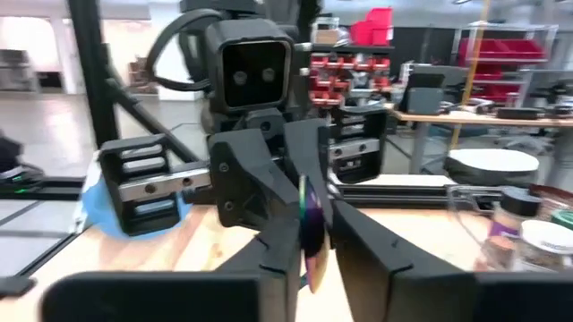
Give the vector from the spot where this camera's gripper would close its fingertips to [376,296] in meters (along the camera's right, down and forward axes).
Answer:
(0.010, 0.013, -0.043)

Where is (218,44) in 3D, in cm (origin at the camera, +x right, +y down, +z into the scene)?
(-4.0, -6.7, 16.4)

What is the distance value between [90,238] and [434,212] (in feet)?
1.986

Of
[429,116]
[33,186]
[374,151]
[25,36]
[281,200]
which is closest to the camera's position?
[281,200]

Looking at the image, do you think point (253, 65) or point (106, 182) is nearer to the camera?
point (106, 182)

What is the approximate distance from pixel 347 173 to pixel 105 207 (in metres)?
0.449

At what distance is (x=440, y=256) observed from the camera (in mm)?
431

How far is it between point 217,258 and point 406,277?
40.4cm

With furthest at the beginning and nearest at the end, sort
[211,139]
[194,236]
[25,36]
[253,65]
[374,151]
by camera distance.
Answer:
1. [25,36]
2. [194,236]
3. [374,151]
4. [253,65]
5. [211,139]

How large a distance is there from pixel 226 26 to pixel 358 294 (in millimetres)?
166

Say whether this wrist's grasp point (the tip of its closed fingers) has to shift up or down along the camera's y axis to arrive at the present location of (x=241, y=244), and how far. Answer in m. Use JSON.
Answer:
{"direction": "down", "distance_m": 0.111}

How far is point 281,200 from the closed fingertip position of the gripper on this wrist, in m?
0.030

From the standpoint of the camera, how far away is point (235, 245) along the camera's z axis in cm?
44.8

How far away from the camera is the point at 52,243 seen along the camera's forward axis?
471 millimetres

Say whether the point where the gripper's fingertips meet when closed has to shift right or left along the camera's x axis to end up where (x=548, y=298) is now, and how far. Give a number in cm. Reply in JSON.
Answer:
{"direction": "right", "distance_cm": 2.1}

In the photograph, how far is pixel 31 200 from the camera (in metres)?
0.578

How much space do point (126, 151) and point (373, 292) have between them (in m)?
0.145

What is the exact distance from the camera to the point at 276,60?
0.182 m

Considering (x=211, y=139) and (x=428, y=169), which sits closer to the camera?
(x=211, y=139)

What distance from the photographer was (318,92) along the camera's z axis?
209.7 centimetres

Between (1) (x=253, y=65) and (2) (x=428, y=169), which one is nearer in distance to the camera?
(1) (x=253, y=65)

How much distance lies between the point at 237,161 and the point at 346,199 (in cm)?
43.9

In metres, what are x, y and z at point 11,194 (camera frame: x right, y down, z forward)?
(-0.549, 0.065, 0.569)

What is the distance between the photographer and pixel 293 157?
16.0cm

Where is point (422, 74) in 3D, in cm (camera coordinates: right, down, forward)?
(91.1, -59.3, 195.3)

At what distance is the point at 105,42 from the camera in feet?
1.614

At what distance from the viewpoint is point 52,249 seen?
42.9 cm
